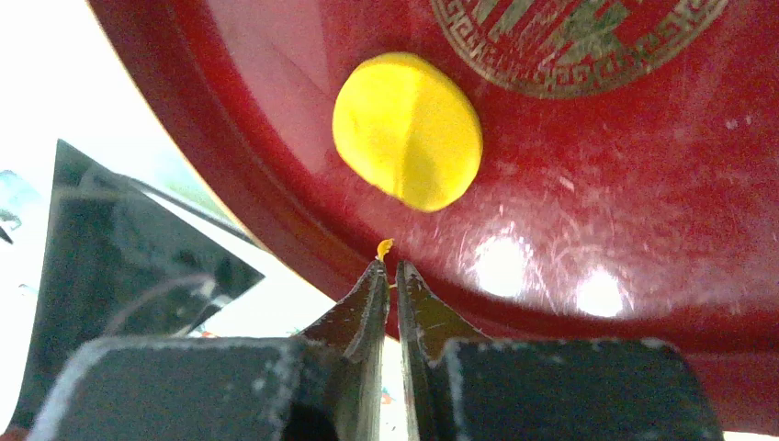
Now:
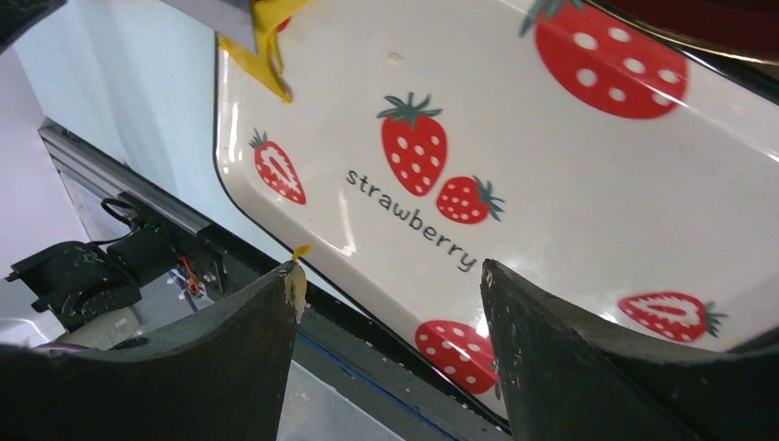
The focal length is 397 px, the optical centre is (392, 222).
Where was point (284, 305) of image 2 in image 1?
on the gripper
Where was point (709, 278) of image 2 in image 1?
out of view
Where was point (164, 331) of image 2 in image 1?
on the gripper
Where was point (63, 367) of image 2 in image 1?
on the gripper
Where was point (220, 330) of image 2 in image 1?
on the gripper
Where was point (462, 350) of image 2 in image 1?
out of view
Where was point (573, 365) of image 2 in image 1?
on the gripper
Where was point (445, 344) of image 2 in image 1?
out of view
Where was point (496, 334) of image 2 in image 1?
on the gripper
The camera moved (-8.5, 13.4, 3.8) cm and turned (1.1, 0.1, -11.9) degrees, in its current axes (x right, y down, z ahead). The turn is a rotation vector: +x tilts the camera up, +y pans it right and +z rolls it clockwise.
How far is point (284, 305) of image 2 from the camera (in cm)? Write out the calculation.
Match in image 1: it moves with the camera, so can't triangulate
Estimated depth ≈ 12.3 cm
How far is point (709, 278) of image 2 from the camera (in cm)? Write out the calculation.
Match in image 1: out of view, so can't triangulate
Estimated depth ≈ 18.6 cm
